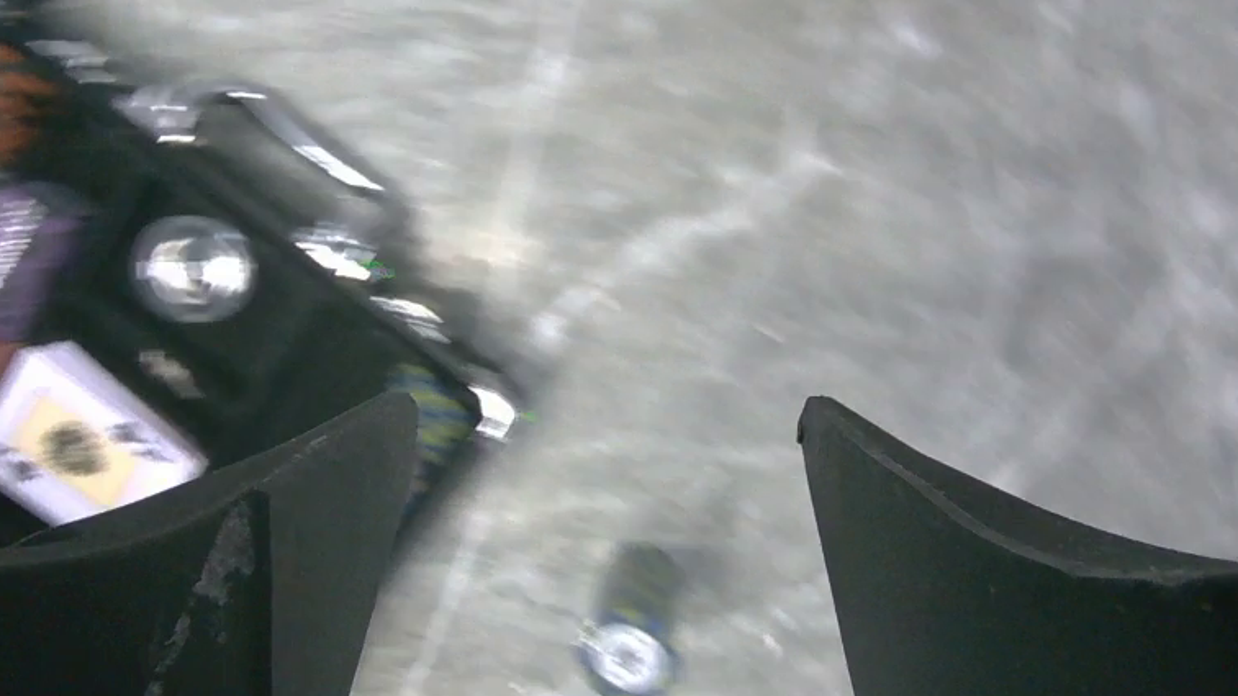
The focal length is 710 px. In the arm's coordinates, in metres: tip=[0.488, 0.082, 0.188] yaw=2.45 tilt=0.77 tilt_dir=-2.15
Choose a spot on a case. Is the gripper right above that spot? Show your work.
Case: at (171, 305)
Spot straight below the gripper: (663, 317)
Offset right in the picture ≈ -0.232 m
Offset up in the picture ≈ 0.004 m
Picture right, in the arm's axes = (cos(yaw), sin(yaw)) = (cos(2.45), sin(2.45)) = (-0.770, 0.638)
Picture up, in the arm's axes = (-sin(yaw), cos(yaw)) = (-0.638, -0.770)
Move = offset right · picture right + offset up · picture up = -0.232 · (-0.770, 0.638) + 0.004 · (-0.638, -0.770) = (0.176, -0.151) m
Target = tip + move = (0.488, 0.082) + (0.176, -0.151) = (0.664, -0.069) m
Length of the move = √(0.176² + (-0.151)²) = 0.232 m
Lined up (within 0.02 m)? 0.232 ≥ 0.02, so no
